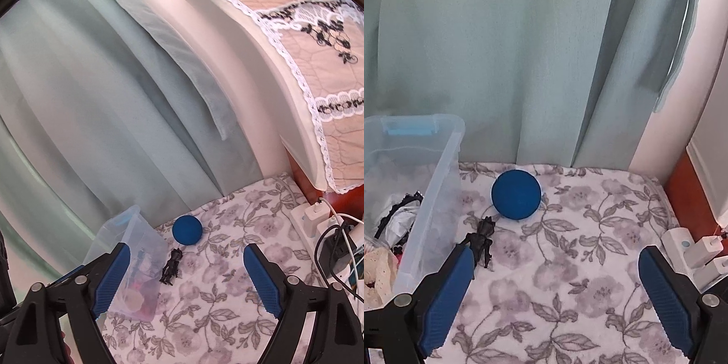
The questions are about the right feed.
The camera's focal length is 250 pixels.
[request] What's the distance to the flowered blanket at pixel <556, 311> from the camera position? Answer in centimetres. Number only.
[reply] 28.3
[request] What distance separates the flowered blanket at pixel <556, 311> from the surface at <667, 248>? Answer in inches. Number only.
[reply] 8.0
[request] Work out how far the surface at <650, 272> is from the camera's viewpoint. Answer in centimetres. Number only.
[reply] 9.8
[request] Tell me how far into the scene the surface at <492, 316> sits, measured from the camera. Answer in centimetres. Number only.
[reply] 27.0
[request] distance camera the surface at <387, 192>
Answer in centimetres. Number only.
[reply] 37.9
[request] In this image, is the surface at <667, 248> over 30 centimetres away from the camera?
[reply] yes
